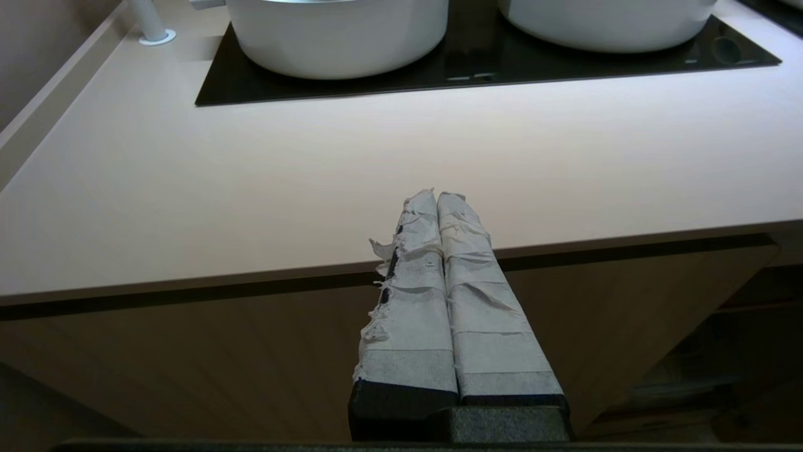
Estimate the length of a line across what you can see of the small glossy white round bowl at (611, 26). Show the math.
Physical size: about 26.3 cm
Opposite edges: (517, 26), (703, 26)
Size in the image = 703 - 517 = 186 px
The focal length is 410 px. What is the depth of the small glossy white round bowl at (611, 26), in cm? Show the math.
Distance = focal length * physical size / size in the image = 410 * 26.3 / 186 = 58.0 cm
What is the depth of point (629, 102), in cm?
51.2
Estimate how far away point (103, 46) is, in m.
0.632
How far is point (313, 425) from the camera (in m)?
0.653
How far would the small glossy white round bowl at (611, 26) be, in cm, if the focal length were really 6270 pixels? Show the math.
Distance = focal length * physical size / size in the image = 6270 * 26.3 / 186 = 886.6 cm
